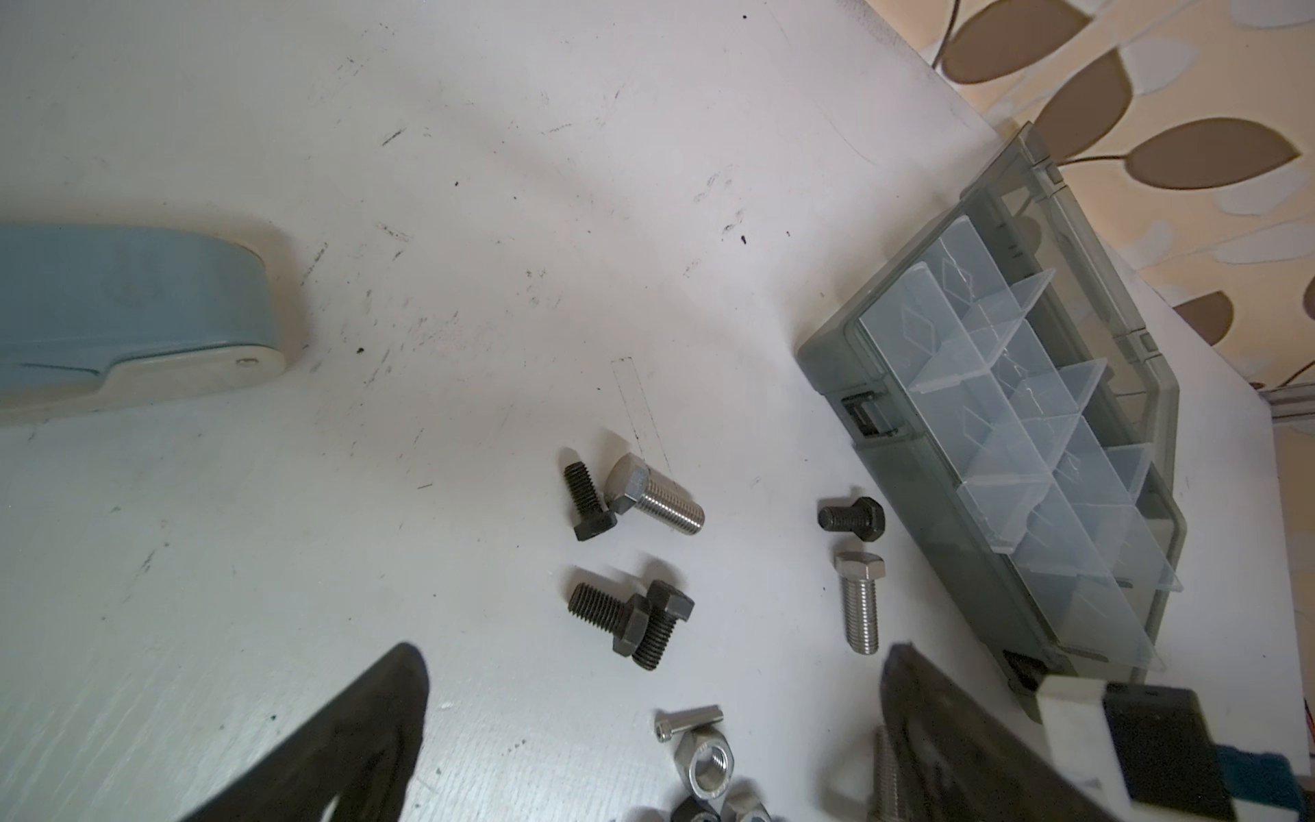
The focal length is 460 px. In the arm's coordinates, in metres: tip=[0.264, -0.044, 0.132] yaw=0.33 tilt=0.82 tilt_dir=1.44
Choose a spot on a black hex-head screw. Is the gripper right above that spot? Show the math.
Black hex-head screw: at (668, 603)
Where the gripper would land: (532, 600)
Offset right in the image ≈ 0.056 m
Offset up in the image ≈ -0.002 m
Image right, in the arm's axes = (cos(yaw), sin(yaw)) = (cos(0.33), sin(0.33)) = (0.946, 0.324)
Image up, in the arm's axes = (-sin(yaw), cos(yaw)) = (-0.324, 0.946)
Move = offset right * image right + offset up * image up = 0.056 * (0.946, 0.324) + (-0.002) * (-0.324, 0.946) = (0.054, 0.016) m
Goal = tip + move = (0.264, -0.044) + (0.054, 0.016) = (0.318, -0.028) m
Length of the move = sqrt(0.054^2 + 0.016^2) = 0.056 m
Lined up (within 0.02 m)? 0.056 >= 0.02, so no
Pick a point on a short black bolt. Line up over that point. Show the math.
Short black bolt: at (860, 518)
Where the gripper would land: (532, 600)
Offset right in the image ≈ 0.181 m
Offset up in the image ≈ 0.033 m
Image right, in the arm's axes = (cos(yaw), sin(yaw)) = (cos(0.33), sin(0.33)) = (0.946, 0.324)
Image up, in the arm's axes = (-sin(yaw), cos(yaw)) = (-0.324, 0.946)
Move = offset right * image right + offset up * image up = 0.181 * (0.946, 0.324) + 0.033 * (-0.324, 0.946) = (0.161, 0.090) m
Goal = tip + move = (0.264, -0.044) + (0.161, 0.090) = (0.425, 0.046) m
Length of the move = sqrt(0.161^2 + 0.090^2) = 0.184 m
Lined up already (within 0.02 m)? 0.184 >= 0.02, so no
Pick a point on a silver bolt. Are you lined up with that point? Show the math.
Silver bolt: at (860, 566)
Where the gripper would land: (532, 600)
Offset right in the image ≈ 0.176 m
Offset up in the image ≈ 0.008 m
Image right, in the arm's axes = (cos(yaw), sin(yaw)) = (cos(0.33), sin(0.33)) = (0.946, 0.324)
Image up, in the arm's axes = (-sin(yaw), cos(yaw)) = (-0.324, 0.946)
Move = offset right * image right + offset up * image up = 0.176 * (0.946, 0.324) + 0.008 * (-0.324, 0.946) = (0.164, 0.065) m
Goal = tip + move = (0.264, -0.044) + (0.164, 0.065) = (0.428, 0.021) m
Length of the move = sqrt(0.164^2 + 0.065^2) = 0.176 m
Lined up (within 0.02 m)? 0.176 >= 0.02, so no
